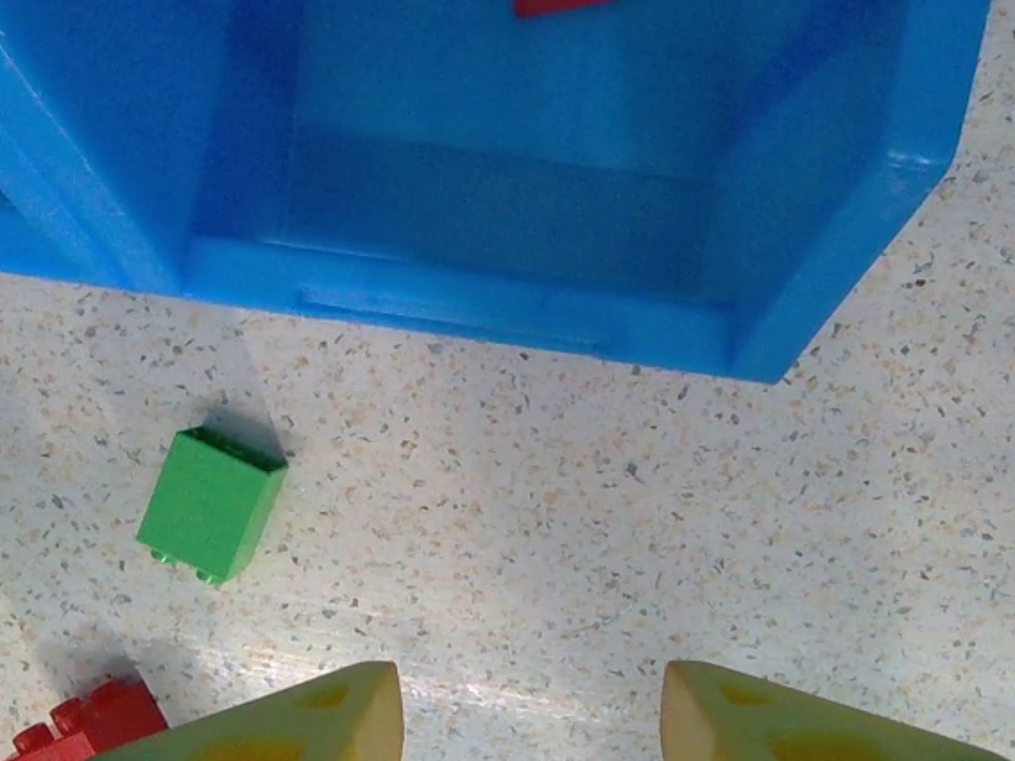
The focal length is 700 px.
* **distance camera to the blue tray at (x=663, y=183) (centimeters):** 21
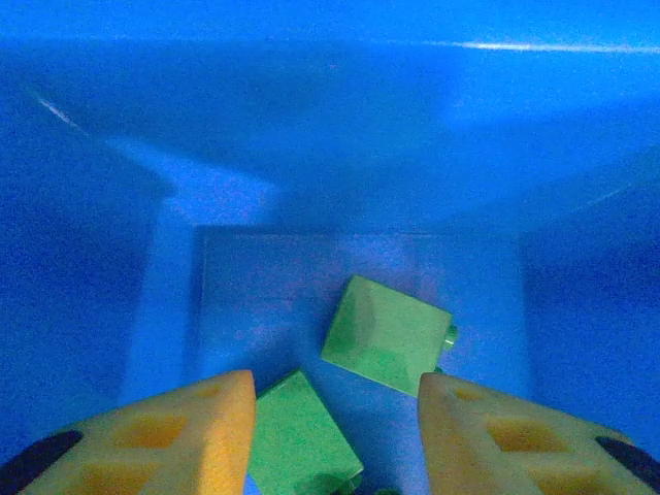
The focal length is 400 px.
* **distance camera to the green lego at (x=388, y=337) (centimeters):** 14
